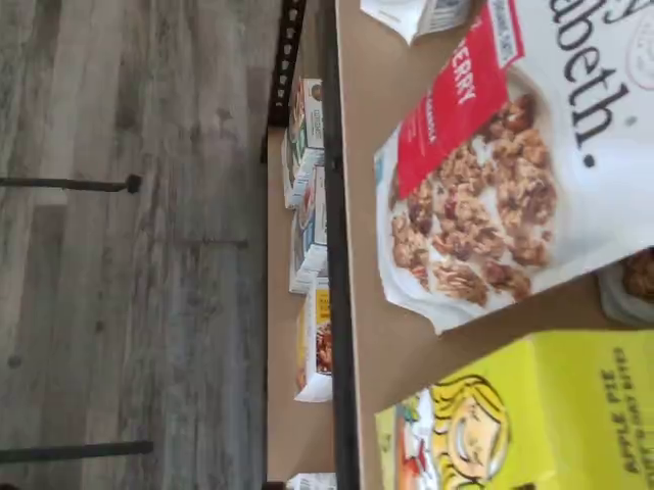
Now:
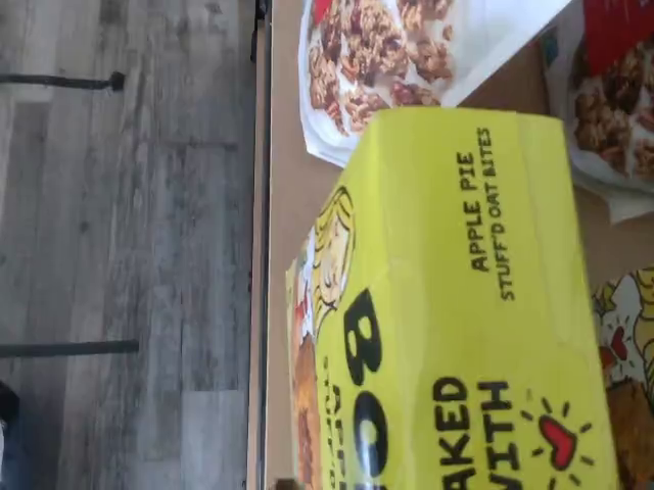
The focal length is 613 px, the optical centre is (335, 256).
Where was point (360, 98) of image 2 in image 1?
[450, 267]
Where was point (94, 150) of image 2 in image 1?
[110, 251]
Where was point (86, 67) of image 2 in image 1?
[102, 171]
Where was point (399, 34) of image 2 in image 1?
[496, 228]
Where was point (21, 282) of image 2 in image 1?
[37, 384]
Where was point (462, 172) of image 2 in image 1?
[607, 386]
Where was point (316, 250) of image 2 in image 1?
[437, 417]
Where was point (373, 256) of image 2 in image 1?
[539, 458]
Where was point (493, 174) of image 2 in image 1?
[630, 387]
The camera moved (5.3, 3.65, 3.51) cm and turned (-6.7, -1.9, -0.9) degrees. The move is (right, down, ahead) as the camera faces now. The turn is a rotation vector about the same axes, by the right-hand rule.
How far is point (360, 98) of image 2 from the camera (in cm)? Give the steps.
In image 1: (450, 267)
Lens distortion: small
With the camera's turn undone = (450, 267) rotated by (6.7, 1.9, 0.9) degrees = (472, 197)
Disparity in x = 472 - 360 = 112 px
Pixels from centre = 472 - 335 = 137 px
Depth = (focal length * move right - pixels from centre * move ahead) / disparity = (613 * 5.3 - 137 * 3.51) / 112 = (3248.9 - 480.87) / 112 = 2768.03 / 112 = 24.7 cm
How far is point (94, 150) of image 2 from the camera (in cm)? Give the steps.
In image 1: (110, 251)
Lens distortion: small
With the camera's turn undone = (110, 251) rotated by (6.7, 1.9, 0.9) degrees = (132, 176)
Disparity in x = 132 - 94 = 38 px
Pixels from centre = 132 - 335 = -203 px
Depth = (focal length * move right - pixels from centre * move ahead) / disparity = (613 * 5.3 - (-203) * 3.51) / 38 = (3248.9 - (-712.53)) / 38 = 3961.43 / 38 = 104.2 cm
